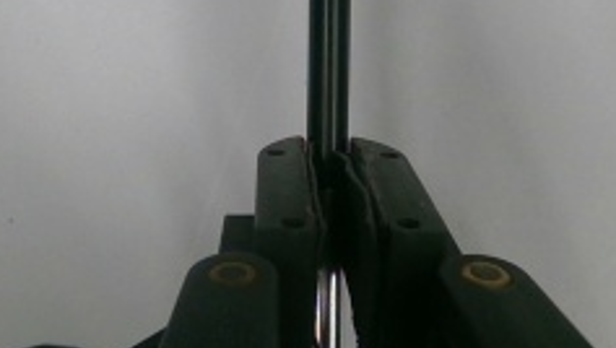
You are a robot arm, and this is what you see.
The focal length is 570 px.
Q1. Is the point at <583, 42> or is the point at <513, 302> the farther one from the camera?
(A) the point at <513, 302> (B) the point at <583, 42>
A1. B

Q2. In this picture, how far from the camera is the point at <430, 268>?
(A) 4.4 cm (B) 7.6 cm
A2. B

Q3. which one is more distant the point at <406, 310> or the point at <583, 245>
(A) the point at <406, 310> (B) the point at <583, 245>
A3. B

Q4. Based on this photo, what's the distance between the point at <183, 6> and the point at <513, 302>?
(A) 10.7 cm (B) 5.1 cm
A4. A

Q5. Tell me the distance from the viewpoint to the point at <398, 248>.
(A) 7.5 cm (B) 4.0 cm
A5. A

